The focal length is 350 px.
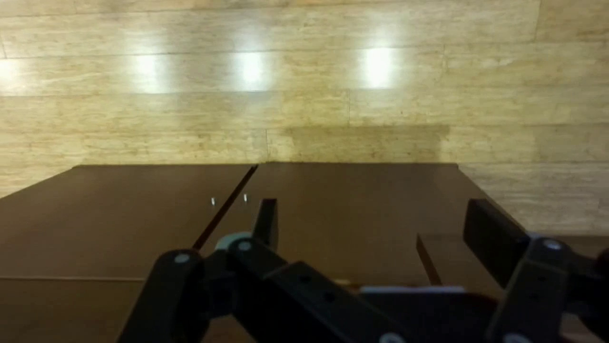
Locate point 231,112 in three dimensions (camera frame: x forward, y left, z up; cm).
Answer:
(59.6, 12.7, 10.5)

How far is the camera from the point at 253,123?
23.58 inches

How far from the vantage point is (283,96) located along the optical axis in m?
0.58

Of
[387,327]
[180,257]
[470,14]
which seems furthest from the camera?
[470,14]

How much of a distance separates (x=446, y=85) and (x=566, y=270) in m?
0.50

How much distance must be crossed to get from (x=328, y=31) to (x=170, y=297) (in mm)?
519

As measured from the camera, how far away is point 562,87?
21.06 inches

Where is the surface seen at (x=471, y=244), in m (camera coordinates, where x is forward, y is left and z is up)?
(0.154, -0.073, -0.031)

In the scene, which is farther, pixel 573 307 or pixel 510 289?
pixel 573 307

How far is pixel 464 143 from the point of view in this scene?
0.58 metres

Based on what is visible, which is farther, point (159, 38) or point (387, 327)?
point (159, 38)

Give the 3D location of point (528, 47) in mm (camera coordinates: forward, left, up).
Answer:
(522, -331, 189)

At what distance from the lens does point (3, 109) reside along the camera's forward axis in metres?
0.63

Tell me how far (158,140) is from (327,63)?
0.33 meters

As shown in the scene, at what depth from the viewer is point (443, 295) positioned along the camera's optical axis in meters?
0.10

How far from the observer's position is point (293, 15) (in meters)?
0.54

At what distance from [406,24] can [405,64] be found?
0.06m

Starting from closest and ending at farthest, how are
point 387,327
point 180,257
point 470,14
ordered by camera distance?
point 387,327
point 180,257
point 470,14

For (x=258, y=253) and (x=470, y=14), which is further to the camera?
(x=470, y=14)

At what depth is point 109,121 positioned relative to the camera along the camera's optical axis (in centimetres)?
62.2

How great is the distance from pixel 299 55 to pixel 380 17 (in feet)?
0.44

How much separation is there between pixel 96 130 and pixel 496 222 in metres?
0.68

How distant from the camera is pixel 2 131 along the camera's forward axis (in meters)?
0.65
